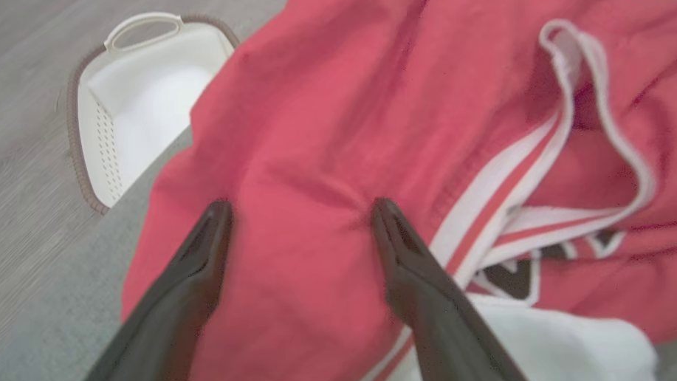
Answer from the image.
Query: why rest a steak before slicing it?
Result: Resting helps the meat hold on to its juices, so less runs out when you cut it.
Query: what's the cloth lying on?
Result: A grey surface
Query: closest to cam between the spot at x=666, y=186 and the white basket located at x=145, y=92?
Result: the spot at x=666, y=186
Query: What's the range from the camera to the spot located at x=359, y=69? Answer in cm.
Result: 12 centimeters
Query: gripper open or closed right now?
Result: Open, fingers apart
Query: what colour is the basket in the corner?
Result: The basket is white, with a brownish edge around the outside.
